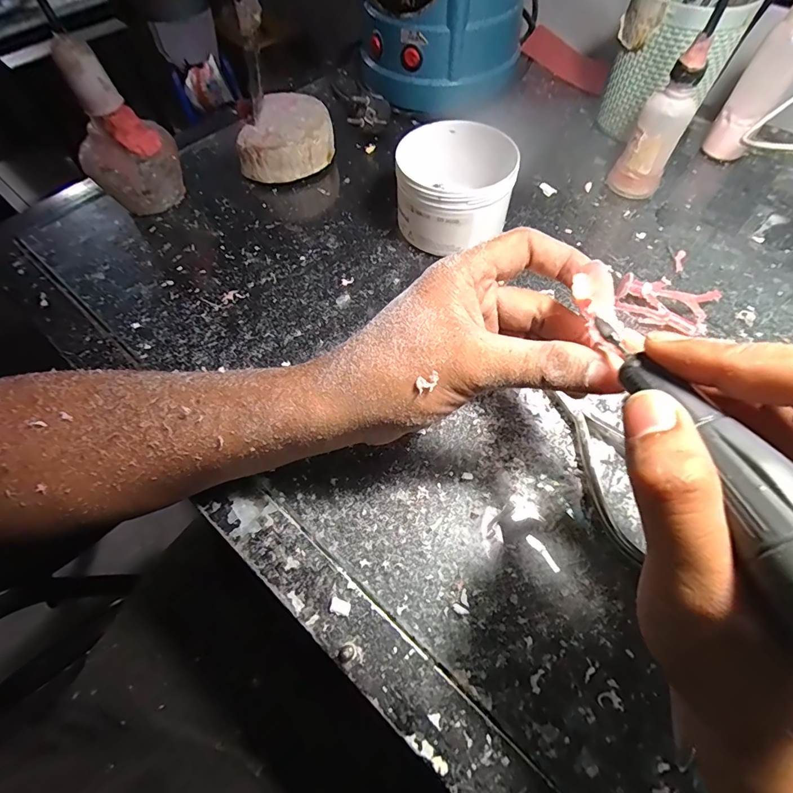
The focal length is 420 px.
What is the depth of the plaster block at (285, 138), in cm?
40.1
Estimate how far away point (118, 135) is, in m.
0.312
